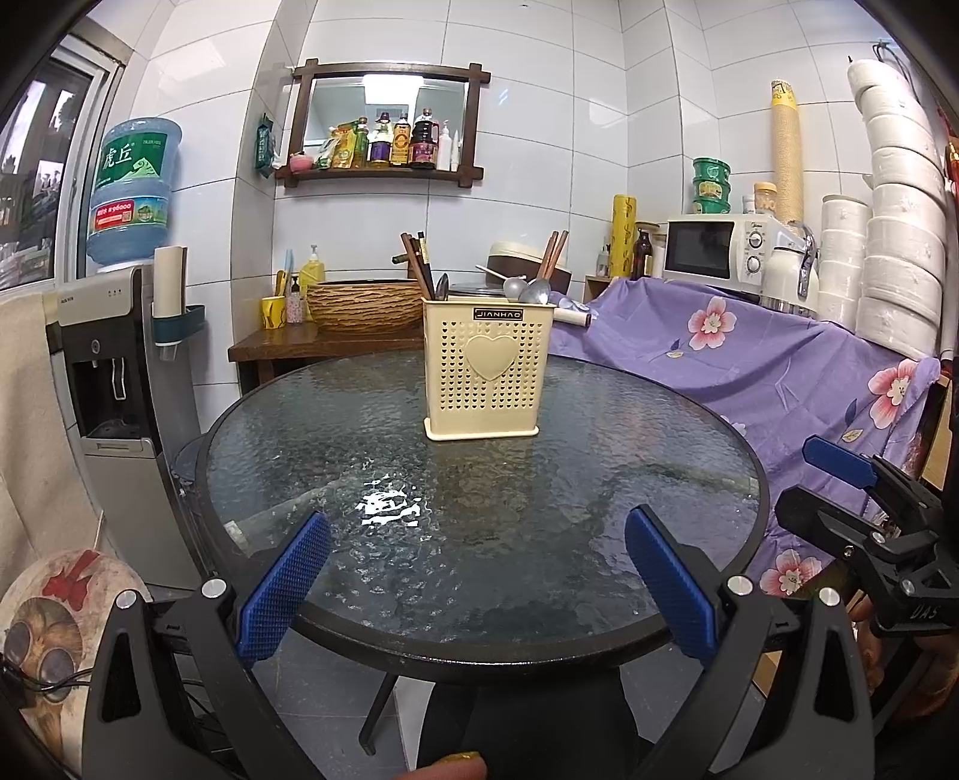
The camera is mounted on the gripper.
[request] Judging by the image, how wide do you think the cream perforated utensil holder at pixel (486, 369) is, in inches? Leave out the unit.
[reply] 5.2
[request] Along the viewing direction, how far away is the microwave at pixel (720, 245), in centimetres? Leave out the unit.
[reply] 87.1
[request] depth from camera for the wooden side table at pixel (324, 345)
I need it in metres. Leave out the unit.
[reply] 0.886
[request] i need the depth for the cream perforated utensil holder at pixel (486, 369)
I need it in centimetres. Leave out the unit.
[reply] 39.4
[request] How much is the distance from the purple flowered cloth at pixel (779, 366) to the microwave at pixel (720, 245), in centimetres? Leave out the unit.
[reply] 47.6
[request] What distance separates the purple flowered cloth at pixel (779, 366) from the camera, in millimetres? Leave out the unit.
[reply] 619
